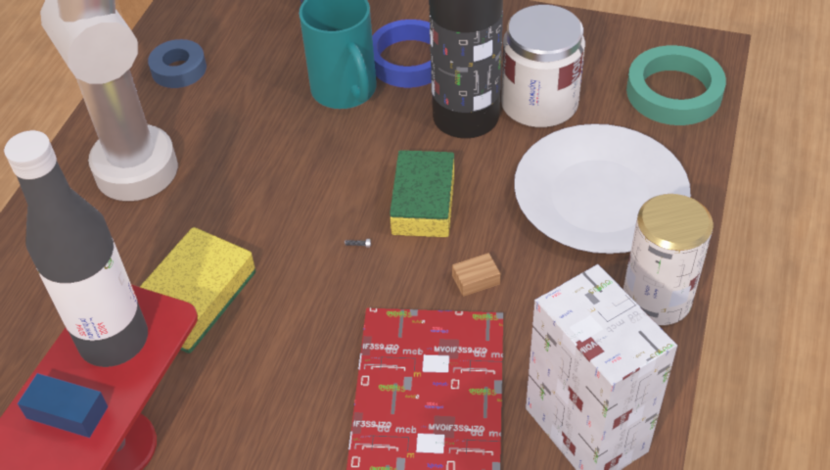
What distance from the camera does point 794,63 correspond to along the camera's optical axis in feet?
7.617

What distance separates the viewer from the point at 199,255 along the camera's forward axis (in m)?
1.050

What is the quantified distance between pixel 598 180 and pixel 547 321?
1.107 ft

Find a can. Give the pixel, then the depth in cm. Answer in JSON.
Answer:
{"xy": [668, 256], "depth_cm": 93.2}

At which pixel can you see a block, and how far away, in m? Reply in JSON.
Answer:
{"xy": [476, 274], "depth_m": 1.040}

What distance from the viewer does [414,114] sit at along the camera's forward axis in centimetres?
121.4

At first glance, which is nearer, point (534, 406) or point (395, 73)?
point (534, 406)

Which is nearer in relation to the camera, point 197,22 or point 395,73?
point 395,73

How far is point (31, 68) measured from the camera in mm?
2405

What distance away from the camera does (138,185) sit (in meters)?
1.124

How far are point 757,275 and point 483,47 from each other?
106.5 centimetres

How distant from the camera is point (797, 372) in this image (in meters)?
1.821

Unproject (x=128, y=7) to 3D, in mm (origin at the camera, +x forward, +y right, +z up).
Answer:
(2340, -630, 500)

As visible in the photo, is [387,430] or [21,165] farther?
[387,430]

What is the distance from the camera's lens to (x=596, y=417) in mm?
834

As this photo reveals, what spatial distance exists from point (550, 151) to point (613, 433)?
38.9cm

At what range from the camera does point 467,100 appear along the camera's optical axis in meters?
1.141

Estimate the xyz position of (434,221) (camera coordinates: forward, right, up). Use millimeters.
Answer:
(1076, 19, 13)

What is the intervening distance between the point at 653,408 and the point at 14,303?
630 millimetres
